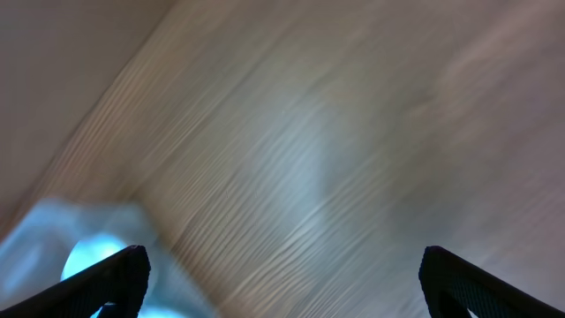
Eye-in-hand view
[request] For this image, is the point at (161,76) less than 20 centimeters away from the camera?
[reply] No
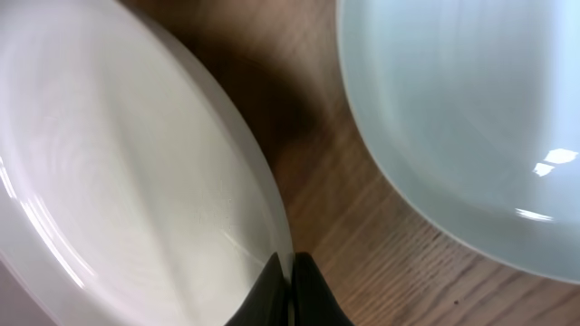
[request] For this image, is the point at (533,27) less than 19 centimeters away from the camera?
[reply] Yes
